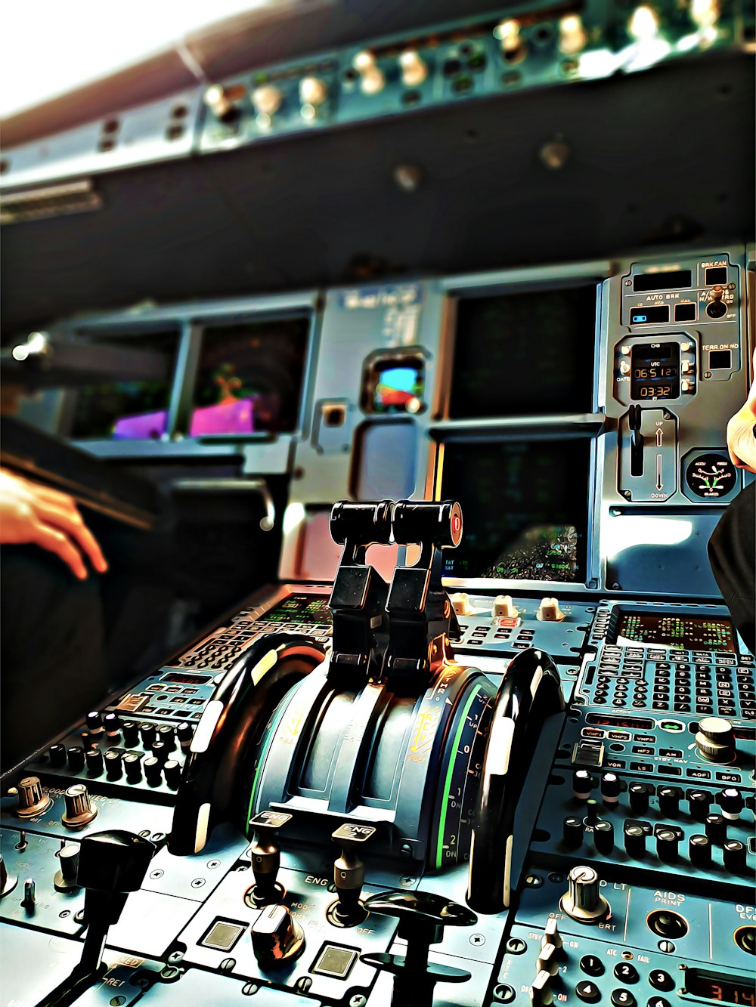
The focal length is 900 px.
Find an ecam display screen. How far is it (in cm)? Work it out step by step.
Position in the image: (519, 508)
Edge pixels: (469, 442), (570, 581)
Size in pixels = sqrt((570 - 469)^2 + (581 - 442)^2) = 172 px
Real size ≈ 18.5 cm
Distance = focal length * real size / size in pixels = 900 * 18.5 / 172 = 96.8 cm
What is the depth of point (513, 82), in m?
1.178
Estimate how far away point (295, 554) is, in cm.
105.3
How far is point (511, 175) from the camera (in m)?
1.296
